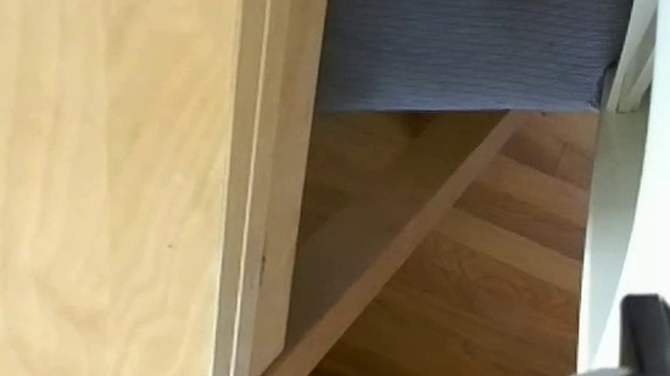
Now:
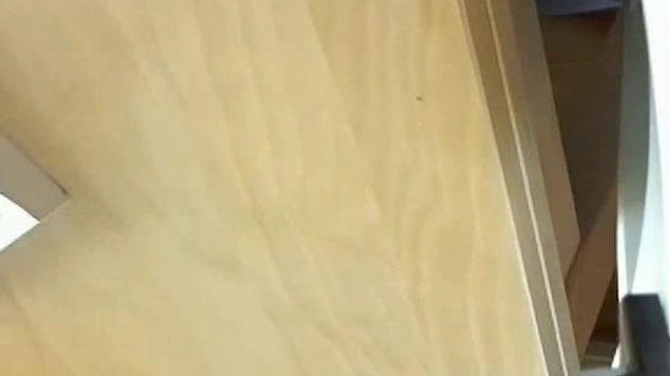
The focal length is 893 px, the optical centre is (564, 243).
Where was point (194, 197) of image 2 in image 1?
out of view
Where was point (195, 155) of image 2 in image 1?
out of view
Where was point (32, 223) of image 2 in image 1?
out of view
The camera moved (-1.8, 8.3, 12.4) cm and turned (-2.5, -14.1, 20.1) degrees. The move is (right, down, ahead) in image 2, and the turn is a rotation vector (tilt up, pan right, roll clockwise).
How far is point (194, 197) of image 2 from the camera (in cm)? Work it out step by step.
In image 1: out of view, so can't triangulate
Depth ≈ 41.3 cm
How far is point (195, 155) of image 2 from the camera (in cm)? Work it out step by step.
In image 1: out of view, so can't triangulate
Depth ≈ 39.4 cm
